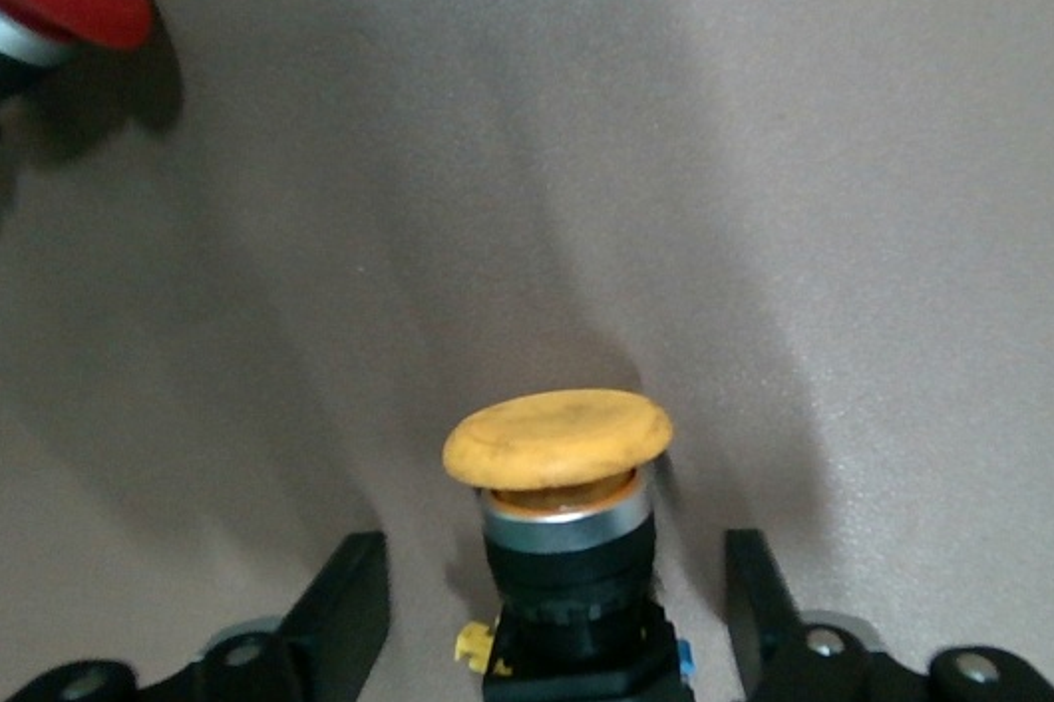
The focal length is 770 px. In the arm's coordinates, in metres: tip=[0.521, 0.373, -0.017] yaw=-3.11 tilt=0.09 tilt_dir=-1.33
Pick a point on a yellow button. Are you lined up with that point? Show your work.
Yellow button: pixel (559, 547)
Going straight down, the gripper lands at: (554, 559)
Gap right in the picture ≈ 0.005 m
Gap up in the picture ≈ 0.019 m
Picture right, in the arm's axes = (cos(yaw), sin(yaw)) = (cos(-3.11), sin(-3.11)) = (-1.000, -0.032)
Picture up, in the arm's axes = (-sin(yaw), cos(yaw)) = (0.032, -1.000)
Move = gap right · picture right + gap up · picture up = 0.005 · (-1.000, -0.032) + 0.019 · (0.032, -1.000) = (-0.004, -0.019) m
Goal = tip + move = (0.521, 0.373) + (-0.004, -0.019) = (0.517, 0.354) m
Distance to move = √((-0.004)² + (-0.019)²) = 0.019 m
Lined up (within 0.02 m)? 0.019 < 0.02, so yes
